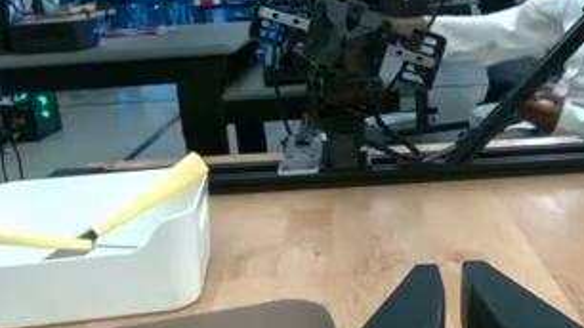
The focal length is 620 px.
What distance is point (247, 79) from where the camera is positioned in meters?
1.164

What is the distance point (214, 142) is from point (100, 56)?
0.239 meters

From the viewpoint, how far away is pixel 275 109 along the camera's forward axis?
3.610ft

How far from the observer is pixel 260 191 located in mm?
761

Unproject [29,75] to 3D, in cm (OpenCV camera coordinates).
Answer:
(-43.6, -14.9, 112.1)

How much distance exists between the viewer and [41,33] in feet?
3.730

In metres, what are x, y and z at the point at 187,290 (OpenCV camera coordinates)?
(-0.080, 0.101, 0.508)

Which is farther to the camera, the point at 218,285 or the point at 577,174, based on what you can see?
the point at 577,174

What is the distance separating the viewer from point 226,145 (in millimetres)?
1122

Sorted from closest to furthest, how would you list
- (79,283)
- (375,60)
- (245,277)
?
(79,283)
(245,277)
(375,60)

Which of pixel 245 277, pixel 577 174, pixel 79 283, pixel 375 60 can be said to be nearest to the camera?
pixel 79 283

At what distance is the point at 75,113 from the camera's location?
16.159 feet

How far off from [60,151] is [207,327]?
140.44 inches

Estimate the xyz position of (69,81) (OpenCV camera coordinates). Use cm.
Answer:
(-37.2, -14.1, 112.3)

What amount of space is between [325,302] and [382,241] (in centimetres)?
12.1

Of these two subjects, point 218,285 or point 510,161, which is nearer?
point 218,285

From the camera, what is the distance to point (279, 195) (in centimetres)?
74.7

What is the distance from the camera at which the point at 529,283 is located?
0.473 metres

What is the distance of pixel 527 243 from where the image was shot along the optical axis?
21.48 inches

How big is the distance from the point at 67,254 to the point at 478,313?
1.680ft

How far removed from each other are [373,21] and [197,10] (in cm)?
420.5

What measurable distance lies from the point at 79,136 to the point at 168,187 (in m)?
3.710
